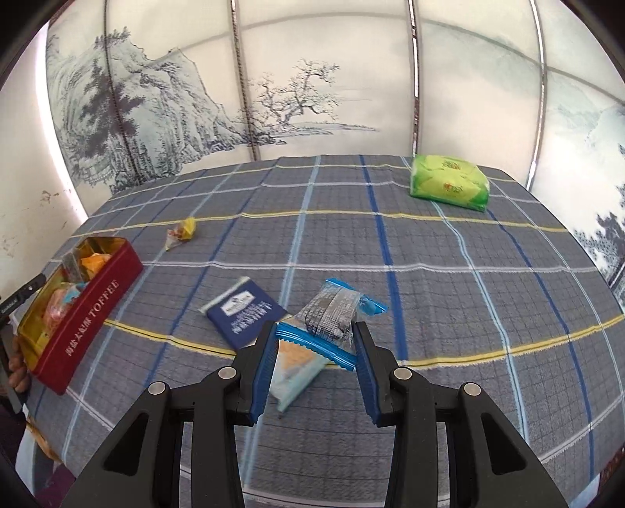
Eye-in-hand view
How much depth separates the blue-edged snack packet @ (332,313) from the cracker pack @ (242,314)?
1: 7.5 inches 2: 3.4 inches
Answer:
2
distance camera the spot at pixel (238,213)
1: 29.3 inches 2: 7.0 inches 3: 3.4 inches 4: 14.3 inches
Answer:
4
Depth reading at the spot at pixel (409,316)?
1: 3.6 inches 2: 35.4 inches 3: 7.8 inches 4: 16.6 inches
Answer:
3
Say which is nearer to the lens: the green pack @ (449,182) or the checked tablecloth @ (469,293).
1: the checked tablecloth 2: the green pack
Answer:
1
How do the spot at pixel (255,353) and the spot at pixel (336,433) compare, which is closer to the camera?
1: the spot at pixel (336,433) 2: the spot at pixel (255,353)
Answer:
2
Estimate the distance from the camera to the spot at pixel (333,431).
1: 14.8 inches 2: 8.8 inches 3: 24.7 inches 4: 5.3 inches
Answer:
4
